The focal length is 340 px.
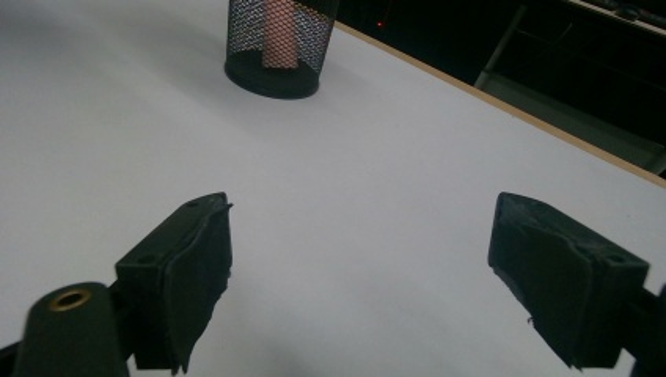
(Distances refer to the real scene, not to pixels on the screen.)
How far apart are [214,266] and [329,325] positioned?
0.252 ft

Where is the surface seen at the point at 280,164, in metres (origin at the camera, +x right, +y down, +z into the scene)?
(-0.033, -0.015, 0.215)

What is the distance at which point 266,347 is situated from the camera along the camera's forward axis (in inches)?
5.11

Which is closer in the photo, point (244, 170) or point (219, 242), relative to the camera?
point (219, 242)

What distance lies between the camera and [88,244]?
0.14 metres

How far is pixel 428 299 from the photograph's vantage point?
16.5cm

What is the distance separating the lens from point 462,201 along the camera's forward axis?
0.766 feet

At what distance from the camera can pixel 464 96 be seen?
390mm

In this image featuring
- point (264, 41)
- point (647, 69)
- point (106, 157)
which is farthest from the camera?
point (647, 69)

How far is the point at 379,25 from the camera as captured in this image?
1.81 metres

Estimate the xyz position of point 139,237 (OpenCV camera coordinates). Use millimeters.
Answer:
(-86, 22, 152)

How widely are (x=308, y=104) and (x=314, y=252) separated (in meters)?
0.15

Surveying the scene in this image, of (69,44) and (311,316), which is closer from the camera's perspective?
(311,316)

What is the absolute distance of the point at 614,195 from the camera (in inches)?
11.76

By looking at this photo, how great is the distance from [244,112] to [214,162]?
0.06 metres

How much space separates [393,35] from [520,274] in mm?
1899

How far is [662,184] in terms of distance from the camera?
39.5 centimetres

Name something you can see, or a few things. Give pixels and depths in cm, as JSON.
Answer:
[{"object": "pink handle", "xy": [280, 30], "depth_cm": 24.7}]
